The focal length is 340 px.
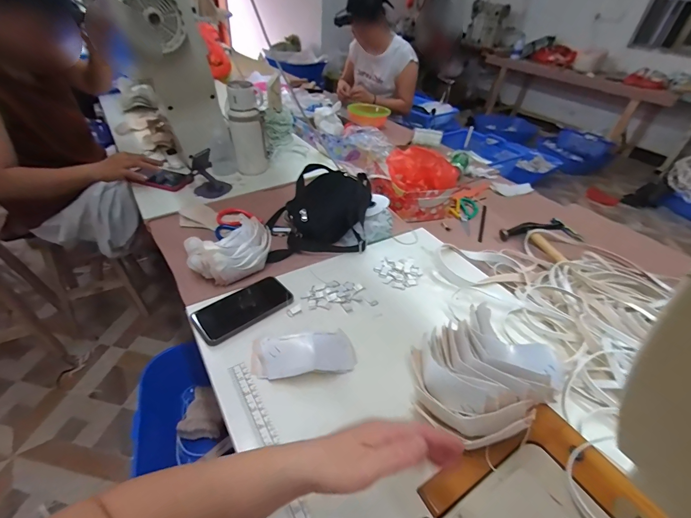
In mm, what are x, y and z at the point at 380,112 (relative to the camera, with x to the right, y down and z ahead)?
(159, -673, 1535)

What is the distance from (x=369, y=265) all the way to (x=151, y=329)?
1.133 m

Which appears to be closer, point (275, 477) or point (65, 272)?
point (275, 477)

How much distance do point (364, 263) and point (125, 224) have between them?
0.860 m

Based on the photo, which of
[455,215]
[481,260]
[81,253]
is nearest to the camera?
[481,260]

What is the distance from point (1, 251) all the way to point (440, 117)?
2194 millimetres

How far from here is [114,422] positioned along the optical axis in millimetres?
1129

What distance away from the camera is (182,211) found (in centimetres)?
77.0

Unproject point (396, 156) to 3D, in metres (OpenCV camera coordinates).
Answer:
(0.141, -0.285, 0.936)

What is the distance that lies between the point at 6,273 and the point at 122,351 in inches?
19.19

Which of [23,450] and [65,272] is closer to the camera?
[23,450]

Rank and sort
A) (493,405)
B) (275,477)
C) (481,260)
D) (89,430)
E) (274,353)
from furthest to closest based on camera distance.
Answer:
1. (89,430)
2. (481,260)
3. (274,353)
4. (493,405)
5. (275,477)

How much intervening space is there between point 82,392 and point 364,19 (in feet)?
6.157

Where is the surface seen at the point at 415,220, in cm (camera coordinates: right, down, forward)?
(20.2, -11.2, 96.9)

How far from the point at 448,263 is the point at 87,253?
1.423 meters

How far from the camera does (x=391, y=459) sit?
0.276 m

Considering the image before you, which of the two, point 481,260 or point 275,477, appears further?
point 481,260

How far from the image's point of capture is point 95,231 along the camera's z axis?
42.12 inches

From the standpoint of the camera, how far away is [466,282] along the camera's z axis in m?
0.649

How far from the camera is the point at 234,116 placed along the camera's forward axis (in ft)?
2.702

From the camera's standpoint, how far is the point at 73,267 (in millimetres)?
1406

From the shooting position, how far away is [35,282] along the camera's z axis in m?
1.288

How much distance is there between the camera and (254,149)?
90.3 centimetres
